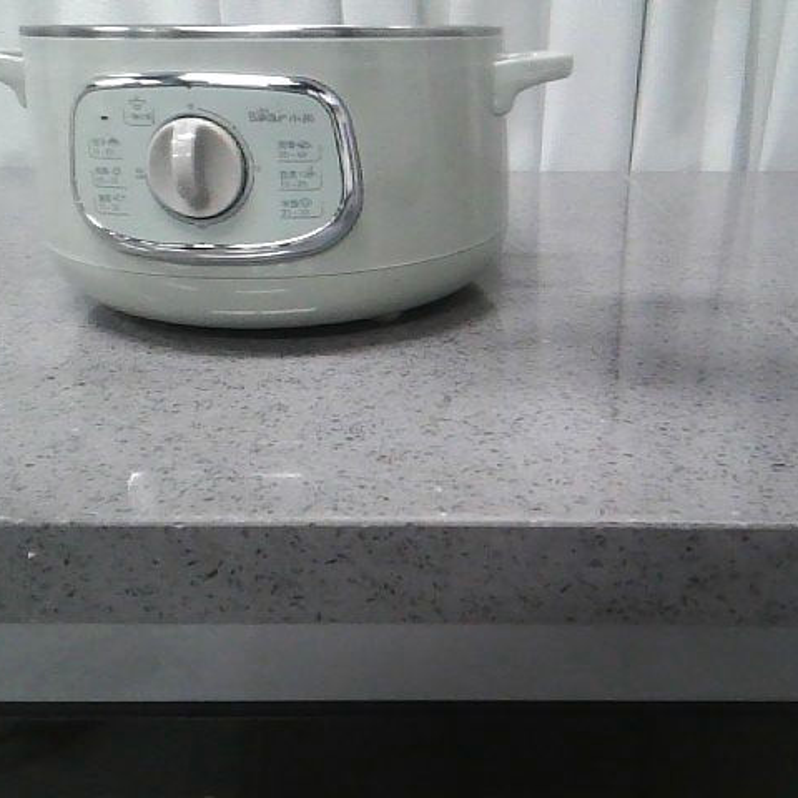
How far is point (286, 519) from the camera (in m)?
0.251
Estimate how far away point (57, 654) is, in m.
0.293
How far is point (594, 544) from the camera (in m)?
0.252
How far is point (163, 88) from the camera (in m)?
0.324
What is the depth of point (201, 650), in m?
0.293
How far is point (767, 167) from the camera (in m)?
0.835
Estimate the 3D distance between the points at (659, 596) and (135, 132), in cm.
26.6
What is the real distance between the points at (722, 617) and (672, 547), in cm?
3.2
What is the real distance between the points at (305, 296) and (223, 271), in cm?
3.5
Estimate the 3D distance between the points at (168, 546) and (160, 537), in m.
0.004
